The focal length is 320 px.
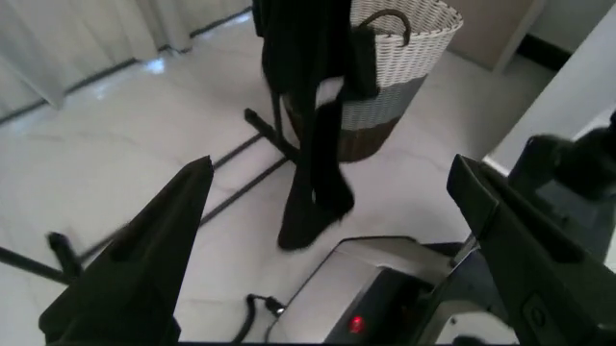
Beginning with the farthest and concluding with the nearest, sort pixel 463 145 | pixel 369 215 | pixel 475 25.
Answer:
pixel 475 25, pixel 463 145, pixel 369 215

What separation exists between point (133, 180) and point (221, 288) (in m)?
0.490

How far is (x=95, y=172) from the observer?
1.048m

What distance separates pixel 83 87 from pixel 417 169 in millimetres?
1338

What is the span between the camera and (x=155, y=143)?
1117 millimetres

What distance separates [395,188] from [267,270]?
0.482 meters

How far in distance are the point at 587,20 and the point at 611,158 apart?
1.220 meters

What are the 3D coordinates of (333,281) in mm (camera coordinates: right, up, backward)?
(55, -206, -607)

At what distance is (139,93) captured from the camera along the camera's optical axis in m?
1.256

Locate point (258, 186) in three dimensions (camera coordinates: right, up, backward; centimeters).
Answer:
(-15.2, -3.9, -102.1)

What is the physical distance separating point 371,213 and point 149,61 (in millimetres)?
1130

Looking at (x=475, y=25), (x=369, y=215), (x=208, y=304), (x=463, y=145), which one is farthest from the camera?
(x=475, y=25)

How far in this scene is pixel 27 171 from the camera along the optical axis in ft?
3.430

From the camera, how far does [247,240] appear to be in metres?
0.919

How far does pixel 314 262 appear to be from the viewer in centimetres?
88.6

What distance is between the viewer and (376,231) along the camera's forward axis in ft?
3.095

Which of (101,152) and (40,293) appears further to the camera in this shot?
(101,152)

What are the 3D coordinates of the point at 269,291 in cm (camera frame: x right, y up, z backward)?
(-9.7, -31.4, -84.1)

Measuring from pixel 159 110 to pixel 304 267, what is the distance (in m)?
0.832

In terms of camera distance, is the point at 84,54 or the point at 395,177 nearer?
the point at 395,177

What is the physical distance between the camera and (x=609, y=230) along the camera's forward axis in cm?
42.1

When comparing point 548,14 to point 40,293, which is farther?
point 548,14

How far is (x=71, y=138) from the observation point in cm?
112.5
